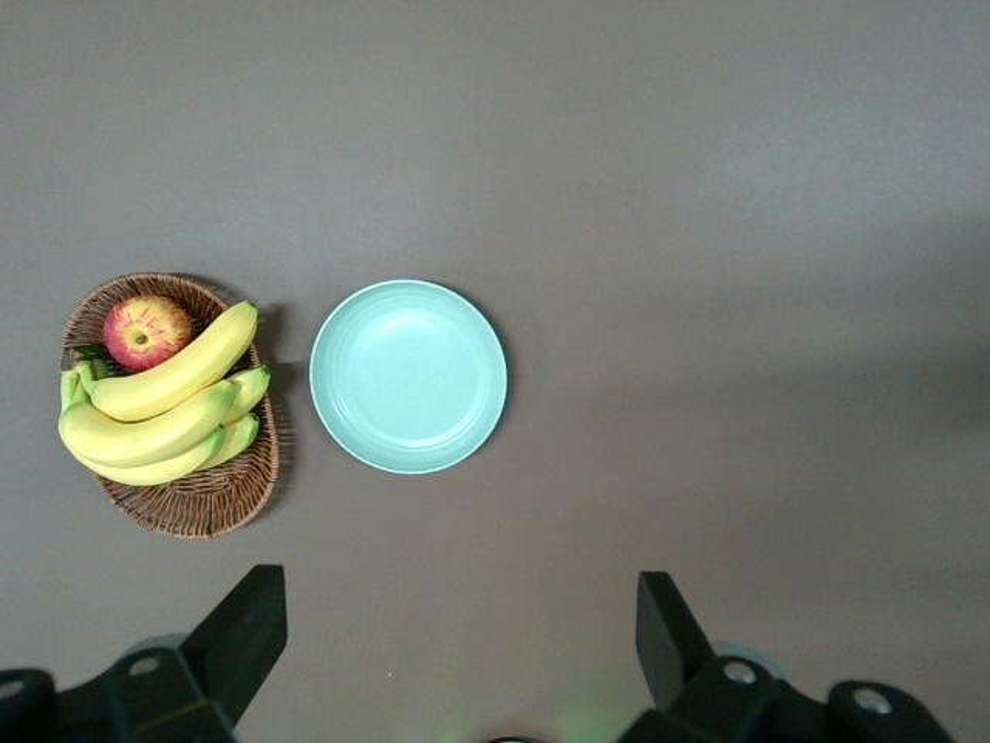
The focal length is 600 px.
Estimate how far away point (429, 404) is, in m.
0.625
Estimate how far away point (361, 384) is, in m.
0.624
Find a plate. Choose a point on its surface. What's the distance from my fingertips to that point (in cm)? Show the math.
Where the fingertips would meet: pixel (462, 604), depth ≈ 16.4 cm
Plate: pixel (407, 375), depth ≈ 62.0 cm
Forward = object depth - fingertip depth = 62.0 - 16.4 = 45.6 cm
Right of the fingertips ≈ -8.5 cm
Down from the fingertips ≈ -6.5 cm
Straight-line distance = sqrt(forward^2 + right^2 + down^2) = sqrt(45.6^2 + (-8.5)^2 + (-6.5)^2) = 46.8 cm
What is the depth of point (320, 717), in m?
0.715
